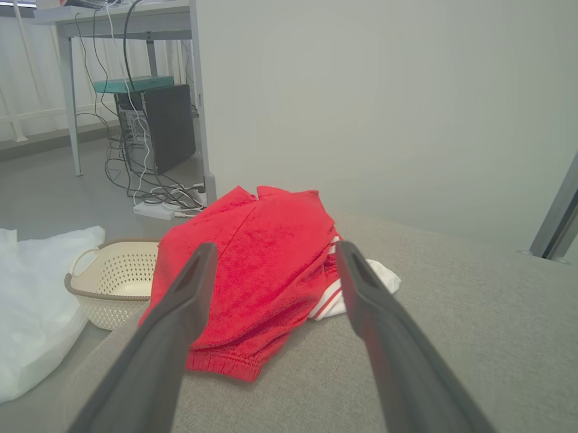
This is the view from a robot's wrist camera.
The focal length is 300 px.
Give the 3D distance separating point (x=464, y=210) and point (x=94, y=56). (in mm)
Straight line: 2772 millimetres.
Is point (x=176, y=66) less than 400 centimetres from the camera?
yes
